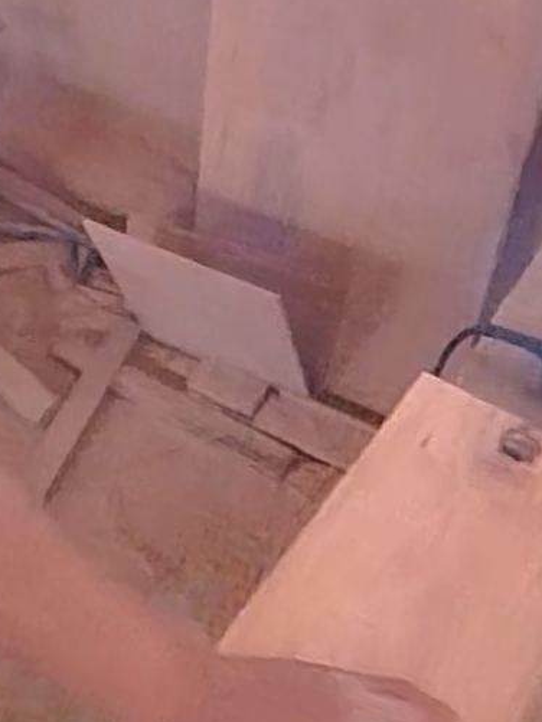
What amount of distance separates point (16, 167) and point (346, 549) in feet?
5.068

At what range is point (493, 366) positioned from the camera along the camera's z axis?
830 millimetres

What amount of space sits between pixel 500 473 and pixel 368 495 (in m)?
0.081

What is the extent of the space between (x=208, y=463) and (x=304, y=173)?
0.485 meters

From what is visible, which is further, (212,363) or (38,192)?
(38,192)

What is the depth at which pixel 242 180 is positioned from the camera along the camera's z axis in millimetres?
1556

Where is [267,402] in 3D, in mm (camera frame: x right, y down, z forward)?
(-7, 66, 1607)

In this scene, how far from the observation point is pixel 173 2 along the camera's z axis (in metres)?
1.720

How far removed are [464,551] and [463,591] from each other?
26mm

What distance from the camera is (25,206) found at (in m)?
1.929

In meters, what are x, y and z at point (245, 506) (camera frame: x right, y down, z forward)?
(-0.041, 0.226, 1.570)

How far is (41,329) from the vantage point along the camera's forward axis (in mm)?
1759

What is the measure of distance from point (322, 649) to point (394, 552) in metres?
0.078

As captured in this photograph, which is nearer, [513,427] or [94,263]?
[513,427]

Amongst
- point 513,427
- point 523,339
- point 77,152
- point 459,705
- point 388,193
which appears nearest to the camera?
point 459,705

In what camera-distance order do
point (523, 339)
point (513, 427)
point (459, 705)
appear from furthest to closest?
point (523, 339), point (513, 427), point (459, 705)

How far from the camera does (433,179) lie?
143.1cm

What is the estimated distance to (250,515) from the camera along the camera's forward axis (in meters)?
1.563

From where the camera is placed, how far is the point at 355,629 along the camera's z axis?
1.814 feet

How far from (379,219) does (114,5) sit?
2.293ft

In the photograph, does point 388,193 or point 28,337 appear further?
point 28,337

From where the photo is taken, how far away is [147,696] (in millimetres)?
466

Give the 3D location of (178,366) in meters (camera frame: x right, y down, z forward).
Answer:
(-0.157, 0.009, 1.664)
